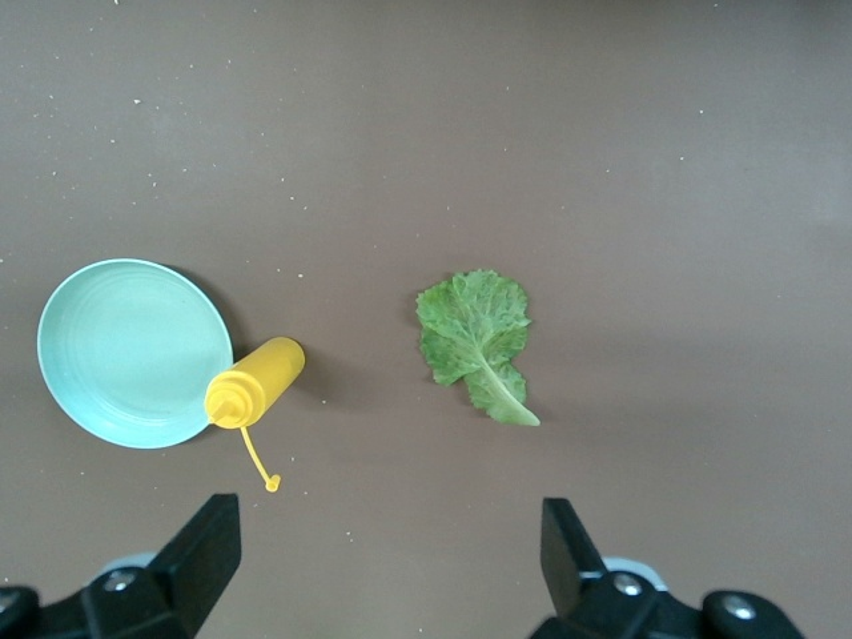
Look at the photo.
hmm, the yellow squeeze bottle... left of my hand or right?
Left.

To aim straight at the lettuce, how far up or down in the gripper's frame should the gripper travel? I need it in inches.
Up 0.8 inches.

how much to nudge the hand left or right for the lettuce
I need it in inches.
Right 2.3 inches.

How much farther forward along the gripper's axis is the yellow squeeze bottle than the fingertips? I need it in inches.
9.0 inches.

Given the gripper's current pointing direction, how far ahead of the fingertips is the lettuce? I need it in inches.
14.0 inches.

